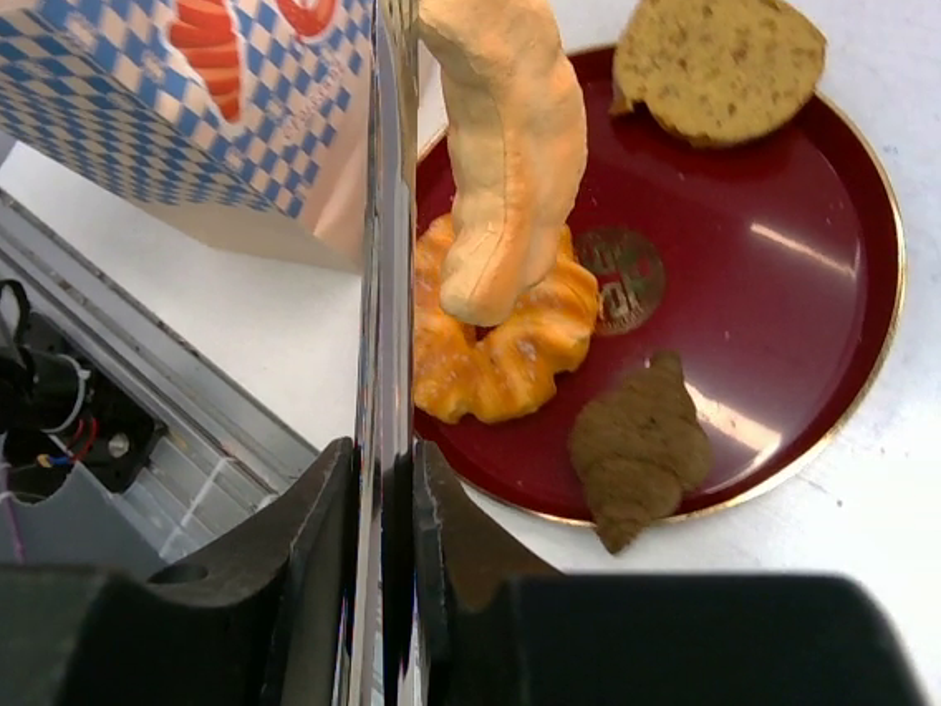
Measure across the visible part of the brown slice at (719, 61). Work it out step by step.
True size ≈ 11.0 cm
Edges: (627, 26), (811, 97)
Apparent size = √((811 - 627)² + (97 - 26)²) = 197 px
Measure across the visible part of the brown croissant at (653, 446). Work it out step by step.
True size ≈ 6.8 cm
Edges: (576, 474), (703, 429)
Apparent size = √((703 - 576)² + (474 - 429)²) = 135 px
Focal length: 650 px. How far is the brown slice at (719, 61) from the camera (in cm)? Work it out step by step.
Distance = focal length × true size / apparent size = 650 × 11.0 / 197 = 36.3 cm
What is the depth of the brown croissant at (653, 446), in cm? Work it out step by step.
Distance = focal length × true size / apparent size = 650 × 6.8 / 135 = 32.7 cm
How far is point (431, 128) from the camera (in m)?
0.475
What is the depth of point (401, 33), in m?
0.146
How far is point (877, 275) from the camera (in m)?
0.344
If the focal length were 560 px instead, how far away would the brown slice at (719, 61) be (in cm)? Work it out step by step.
Distance = focal length × true size / apparent size = 560 × 11.0 / 197 = 31.3 cm
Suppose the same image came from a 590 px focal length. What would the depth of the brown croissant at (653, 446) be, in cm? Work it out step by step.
Distance = focal length × true size / apparent size = 590 × 6.8 / 135 = 29.7 cm
